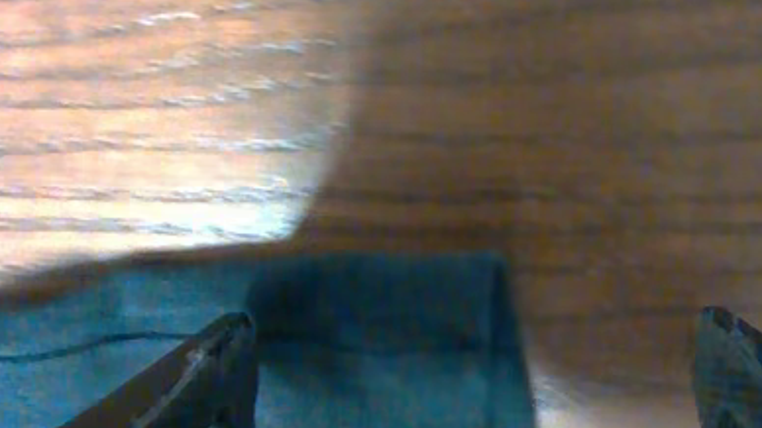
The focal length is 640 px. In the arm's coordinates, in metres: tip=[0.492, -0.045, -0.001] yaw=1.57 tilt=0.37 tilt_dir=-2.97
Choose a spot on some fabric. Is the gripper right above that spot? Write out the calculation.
Fabric: pixel (393, 397)
Going straight down, the gripper lands at: (471, 344)
Gap right in the image ≈ -0.012 m
Gap up in the image ≈ -0.010 m
Image right, in the arm's axes = (cos(yaw), sin(yaw)) = (cos(1.57), sin(1.57)) = (0.001, 1.000)
Image up, in the arm's axes = (-sin(yaw), cos(yaw)) = (-1.000, 0.001)
Move = gap right * image right + gap up * image up = -0.012 * (0.001, 1.000) + (-0.010) * (-1.000, 0.001) = (0.010, -0.012) m
New position = tip + move = (0.492, -0.045) + (0.010, -0.012) = (0.502, -0.057) m
Length of the move = sqrt(0.010^2 + (-0.012)^2) = 0.016 m
Lined up (within 0.02 m)? 0.016 < 0.02, so yes
